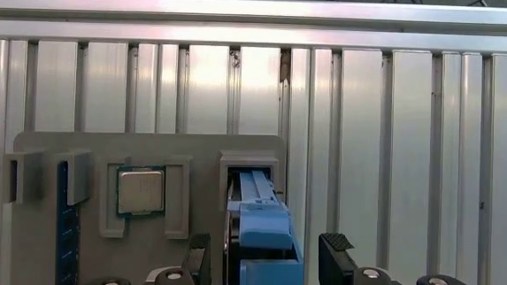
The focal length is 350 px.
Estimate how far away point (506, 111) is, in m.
0.275
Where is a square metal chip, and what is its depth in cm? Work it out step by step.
Pixel: (141, 183)
Edges: (140, 167), (140, 215)
Apparent size = 215 - 167 = 48 px
Real size ≈ 3.5 cm
Distance from the camera = focal length * real size / apparent size = 350 * 3.5 / 48 = 25.5 cm
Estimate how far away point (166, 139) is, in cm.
26.5
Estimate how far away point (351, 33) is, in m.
0.276
